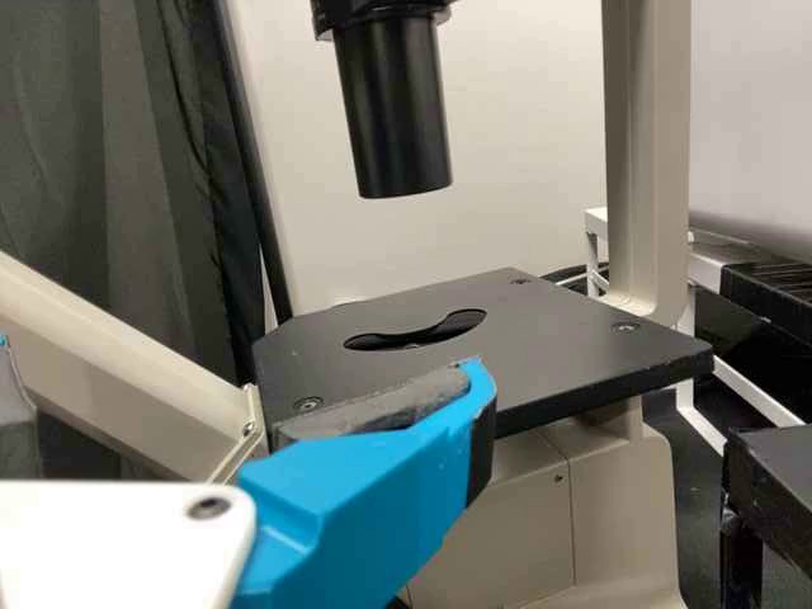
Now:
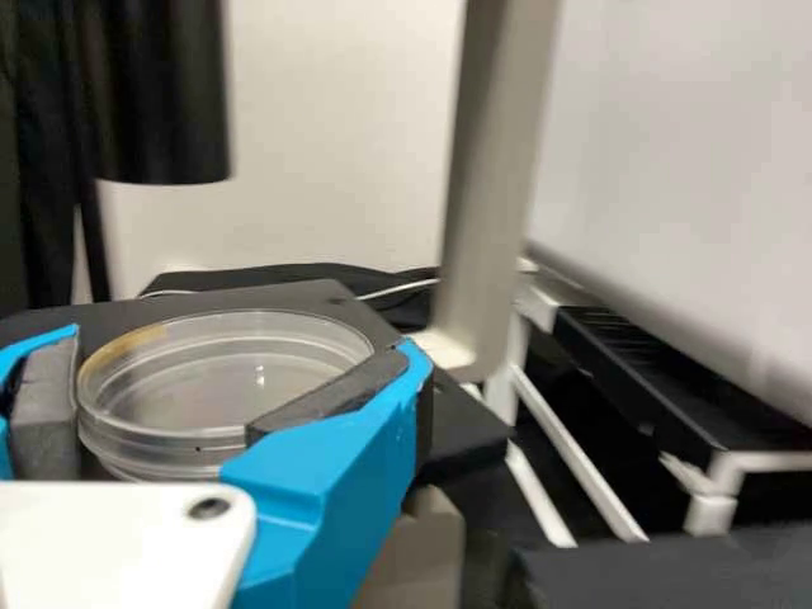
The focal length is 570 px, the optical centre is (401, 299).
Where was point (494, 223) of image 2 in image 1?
[661, 182]
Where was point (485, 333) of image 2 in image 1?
[664, 283]
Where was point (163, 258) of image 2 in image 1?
[331, 290]
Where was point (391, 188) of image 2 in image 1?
[526, 197]
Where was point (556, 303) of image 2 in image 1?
[722, 264]
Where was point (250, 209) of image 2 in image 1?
[400, 237]
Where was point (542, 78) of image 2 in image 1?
[689, 49]
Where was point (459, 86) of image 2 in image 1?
[612, 73]
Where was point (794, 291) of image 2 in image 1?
out of view
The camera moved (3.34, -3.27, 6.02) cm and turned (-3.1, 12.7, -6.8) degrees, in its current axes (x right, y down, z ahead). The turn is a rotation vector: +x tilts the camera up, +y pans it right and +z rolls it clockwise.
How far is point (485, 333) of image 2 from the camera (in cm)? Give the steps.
Match in image 1: (664, 283)
Lens distortion: small
With the camera's turn undone = (664, 283) rotated by (3.1, -12.7, 6.8) degrees = (525, 276)
Disparity in y = 276 - 333 = -57 px
Pixels from centre = 276 - 299 = -23 px
Depth = (focal length * move down - pixels from centre * move ahead) / disparity = (570 * (-3.27) - (-23) * 6.02) / (-57) = (-1863.9 - (-138.46)) / (-57) = -1725.44 / (-57) = 30.3 cm
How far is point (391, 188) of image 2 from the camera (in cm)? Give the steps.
Match in image 1: (526, 197)
Lens distortion: small
With the camera's turn undone = (526, 197) rotated by (3.1, -12.7, 6.8) degrees = (411, 176)
Disparity in x = 411 - 391 = 20 px
Pixels from centre = 411 - 401 = 10 px
Depth = (focal length * move right - pixels from centre * move ahead) / disparity = (570 * 3.34 - 10 * 6.02) / 20 = (1903.8 - 60.2) / 20 = 1843.6 / 20 = 92.2 cm
